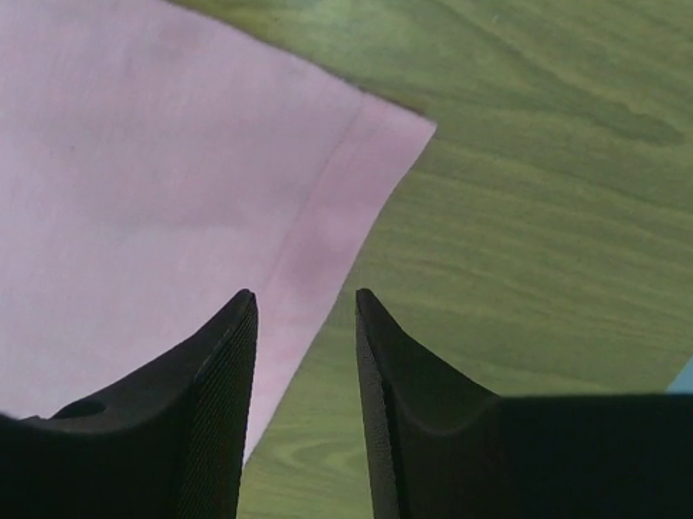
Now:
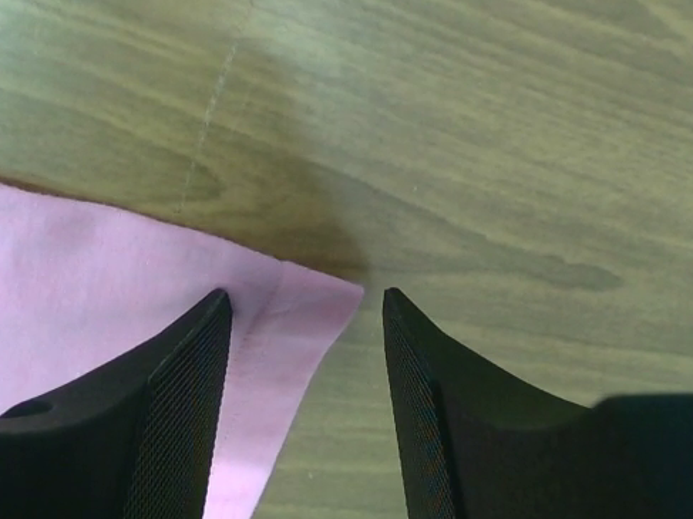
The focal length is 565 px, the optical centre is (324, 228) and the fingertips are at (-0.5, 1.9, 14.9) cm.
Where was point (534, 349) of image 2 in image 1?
[590, 199]
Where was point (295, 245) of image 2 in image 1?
[378, 64]
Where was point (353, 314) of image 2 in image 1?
[425, 147]
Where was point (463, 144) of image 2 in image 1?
out of view
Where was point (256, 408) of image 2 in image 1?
[325, 238]
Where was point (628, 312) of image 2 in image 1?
[686, 171]
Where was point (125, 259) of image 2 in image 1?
[224, 73]
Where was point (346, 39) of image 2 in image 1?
out of view
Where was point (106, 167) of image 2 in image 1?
out of view
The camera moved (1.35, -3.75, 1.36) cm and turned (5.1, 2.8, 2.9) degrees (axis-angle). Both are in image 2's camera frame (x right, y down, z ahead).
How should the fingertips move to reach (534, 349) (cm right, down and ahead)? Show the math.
Match in image 1: (590, 199)
Lens distortion: small
Corrected for the turn = (590, 199) rotated by (-5.1, -2.8, -2.9) degrees = (556, 237)
Shift in y = 237 − 349 = -112 px
Pixels from centre = 237 − 228 = 9 px
Depth = (focal length × move down − pixels from centre × move ahead) / shift = (565 × (-3.75) − 9 × 1.36) / (-112) = (-2118.75 − 12.24) / (-112) = -2130.99 / (-112) = 19.0 cm
Right of the camera = (x − centre x) × depth / focal length = (534 − 324) × 19.0 / 565 = 7.1 cm
Down from the camera = (y − centre y) × depth / focal length = (349 − 228) × 19.0 / 565 = 4.1 cm
From the fingertips = (right, down, depth) − fingertips = (7.1, 4.1, 19.0) − (-0.5, 1.9, 14.9) = (7.6, 2.2, 4.1) cm
Between the fingers? no
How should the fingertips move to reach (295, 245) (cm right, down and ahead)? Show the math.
Match in image 1: (378, 64)
Lens distortion: small
Corrected for the turn = (378, 64) rotated by (-5.1, -2.8, -2.9) degrees = (342, 116)
Shift in y = 116 − 245 = -129 px
Pixels from centre = 116 − 228 = -112 px
Depth = (focal length × move down − pixels from centre × move ahead) / shift = (565 × (-3.75) − (-112) × 1.36) / (-129) = (-2118.75 − (-152.32)) / (-129) = -1966.43 / (-129) = 15.2 cm
Right of the camera = (x − centre x) × depth / focal length = (295 − 324) × 15.2 / 565 = -0.8 cm
Down from the camera = (y − centre y) × depth / focal length = (245 − 228) × 15.2 / 565 = 0.5 cm
From the fingertips = (right, down, depth) − fingertips = (-0.8, 0.5, 15.2) − (-0.5, 1.9, 14.9) = (-0.3, -1.4, 0.3) cm
Between the fingers? maybe
